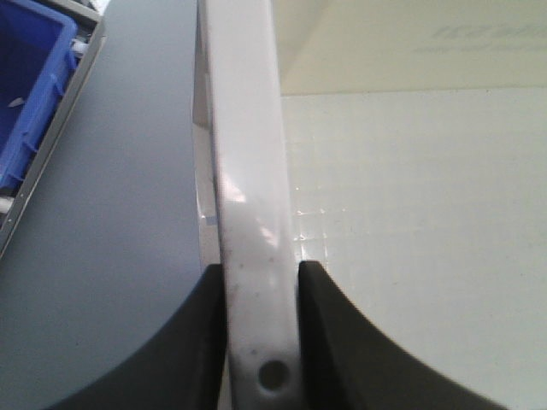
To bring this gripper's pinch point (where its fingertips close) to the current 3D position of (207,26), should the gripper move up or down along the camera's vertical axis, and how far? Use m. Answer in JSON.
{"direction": "up", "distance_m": 0.068}

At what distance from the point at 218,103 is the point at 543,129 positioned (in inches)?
19.57

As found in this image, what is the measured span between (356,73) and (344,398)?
288mm

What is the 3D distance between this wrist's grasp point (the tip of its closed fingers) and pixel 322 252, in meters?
0.222

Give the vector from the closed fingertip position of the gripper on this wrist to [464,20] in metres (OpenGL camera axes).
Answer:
(0.112, 0.123, -0.117)

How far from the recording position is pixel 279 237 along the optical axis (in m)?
0.093

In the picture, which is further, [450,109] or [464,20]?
[450,109]

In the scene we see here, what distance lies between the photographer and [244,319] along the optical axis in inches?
3.51

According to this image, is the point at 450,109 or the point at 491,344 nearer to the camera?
the point at 491,344

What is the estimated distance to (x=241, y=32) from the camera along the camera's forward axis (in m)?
0.103

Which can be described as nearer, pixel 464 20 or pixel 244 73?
pixel 244 73

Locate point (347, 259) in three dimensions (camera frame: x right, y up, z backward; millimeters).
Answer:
(67, -59, -338)

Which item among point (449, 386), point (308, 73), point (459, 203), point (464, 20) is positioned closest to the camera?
point (449, 386)

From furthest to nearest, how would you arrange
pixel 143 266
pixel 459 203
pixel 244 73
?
1. pixel 143 266
2. pixel 459 203
3. pixel 244 73

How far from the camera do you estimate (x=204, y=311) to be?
0.090 m

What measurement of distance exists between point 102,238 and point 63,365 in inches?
11.84

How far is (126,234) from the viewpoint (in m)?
1.058

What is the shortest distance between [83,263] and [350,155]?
85.2 cm

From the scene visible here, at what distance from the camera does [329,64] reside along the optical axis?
284 millimetres

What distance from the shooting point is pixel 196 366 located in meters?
0.073

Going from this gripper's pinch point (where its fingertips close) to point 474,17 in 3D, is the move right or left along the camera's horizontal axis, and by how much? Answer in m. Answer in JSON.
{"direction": "right", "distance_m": 0.117}

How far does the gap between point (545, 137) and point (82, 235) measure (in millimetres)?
962

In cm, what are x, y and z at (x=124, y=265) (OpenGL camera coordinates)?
(-33.9, -19.3, -103.3)

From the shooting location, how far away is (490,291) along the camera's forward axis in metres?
0.352

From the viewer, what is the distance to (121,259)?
40.95 inches

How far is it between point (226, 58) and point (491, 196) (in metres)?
0.387

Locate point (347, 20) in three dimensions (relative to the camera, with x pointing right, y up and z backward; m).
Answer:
(0.045, 0.088, -0.225)
